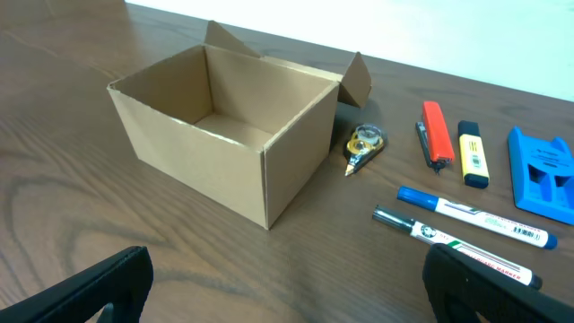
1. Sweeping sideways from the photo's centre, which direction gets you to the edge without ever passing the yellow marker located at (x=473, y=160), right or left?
Left
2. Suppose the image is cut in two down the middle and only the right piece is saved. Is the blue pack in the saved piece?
Yes
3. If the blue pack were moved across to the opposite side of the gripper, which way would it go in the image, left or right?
Left
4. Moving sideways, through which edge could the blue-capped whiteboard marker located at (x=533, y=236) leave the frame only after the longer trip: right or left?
Left
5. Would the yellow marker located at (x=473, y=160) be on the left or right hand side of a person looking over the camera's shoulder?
Right
